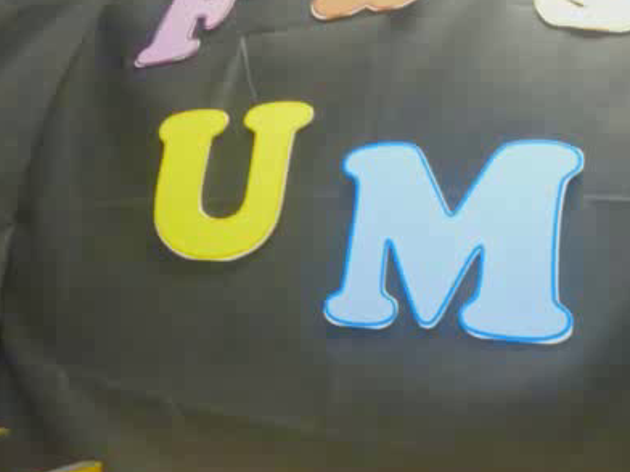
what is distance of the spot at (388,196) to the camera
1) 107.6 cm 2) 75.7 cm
2
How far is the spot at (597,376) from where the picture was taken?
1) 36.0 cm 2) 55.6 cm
2
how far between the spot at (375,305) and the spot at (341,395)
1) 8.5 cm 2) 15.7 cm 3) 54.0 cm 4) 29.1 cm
2
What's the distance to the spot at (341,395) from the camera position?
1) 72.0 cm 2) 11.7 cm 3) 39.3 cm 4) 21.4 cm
1
